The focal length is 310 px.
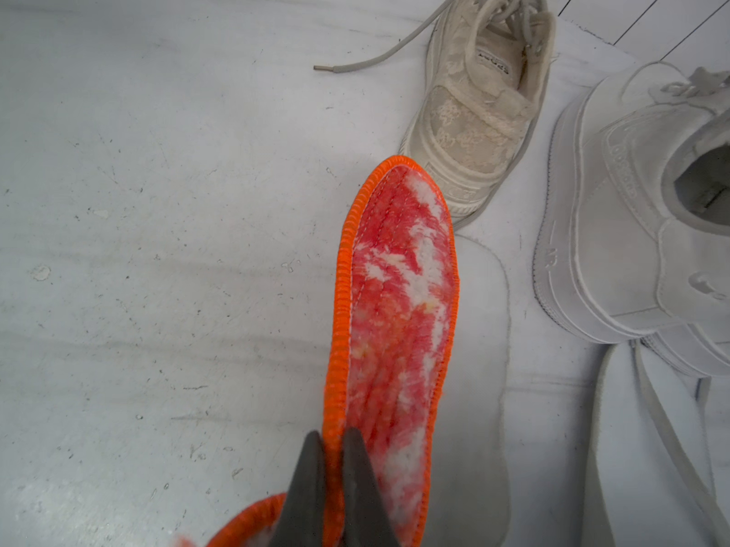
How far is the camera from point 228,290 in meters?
0.19

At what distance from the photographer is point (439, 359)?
149mm

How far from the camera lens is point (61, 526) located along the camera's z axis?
0.434 ft

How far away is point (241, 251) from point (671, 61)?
1.853 feet

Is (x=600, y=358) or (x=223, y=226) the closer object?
(x=223, y=226)

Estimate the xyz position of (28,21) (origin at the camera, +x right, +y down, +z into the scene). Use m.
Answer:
(-0.272, -0.191, 0.219)

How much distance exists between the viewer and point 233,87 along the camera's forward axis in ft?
0.82

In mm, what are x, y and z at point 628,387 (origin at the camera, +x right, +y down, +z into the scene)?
(185, 75, 237)

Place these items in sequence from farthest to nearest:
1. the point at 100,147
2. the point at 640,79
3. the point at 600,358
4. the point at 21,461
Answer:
the point at 640,79, the point at 600,358, the point at 100,147, the point at 21,461

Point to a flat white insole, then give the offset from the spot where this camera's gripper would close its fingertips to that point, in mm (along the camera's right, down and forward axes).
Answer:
[481, 379], offset (86, 16, 121)

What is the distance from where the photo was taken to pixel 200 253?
19.5cm

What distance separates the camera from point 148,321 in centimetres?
17.2

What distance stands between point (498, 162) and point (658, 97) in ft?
0.52

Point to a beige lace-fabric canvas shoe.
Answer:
[477,108]

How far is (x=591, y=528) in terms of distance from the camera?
7.54 inches

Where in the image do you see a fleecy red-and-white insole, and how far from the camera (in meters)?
(401, 307), 0.146 meters

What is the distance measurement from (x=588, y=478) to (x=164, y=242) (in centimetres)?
30.1

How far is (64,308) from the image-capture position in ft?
0.53

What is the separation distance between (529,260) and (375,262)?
0.18 meters

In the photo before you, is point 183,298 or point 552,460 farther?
point 552,460
